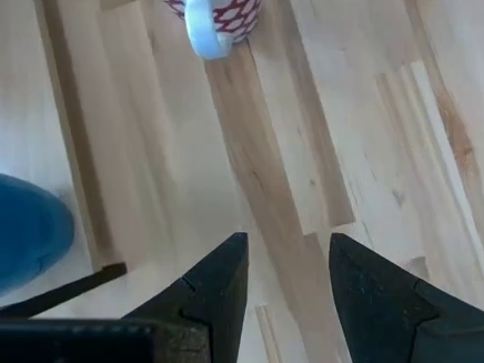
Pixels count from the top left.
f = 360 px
Operator: gripper close to the red-patterned mug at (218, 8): should it move right or left to back off?
Robot: right
Operator: which vertical way in the frame should the gripper move to line up with the red-patterned mug?
Robot: up
Operator: Is 30 cm forward too short, in the sense that the gripper's fingertips would stop short of the red-patterned mug?
Robot: no
